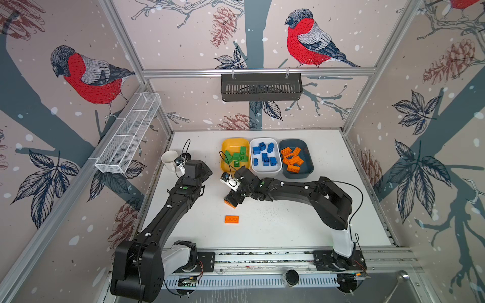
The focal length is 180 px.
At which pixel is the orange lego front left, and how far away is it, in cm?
(229, 219), 85.4 cm
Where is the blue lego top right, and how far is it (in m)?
(273, 160), 1.052 m
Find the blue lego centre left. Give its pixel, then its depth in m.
(256, 150), 1.128 m
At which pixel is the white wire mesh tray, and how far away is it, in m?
(141, 110), 0.894 m
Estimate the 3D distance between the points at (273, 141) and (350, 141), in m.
0.548
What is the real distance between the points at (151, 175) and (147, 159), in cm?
10.6
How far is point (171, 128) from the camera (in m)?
1.257
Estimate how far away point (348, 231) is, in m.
0.555
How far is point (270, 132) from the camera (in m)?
1.268
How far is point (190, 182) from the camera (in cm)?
65.1
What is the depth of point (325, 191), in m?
0.557
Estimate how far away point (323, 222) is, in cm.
53.6
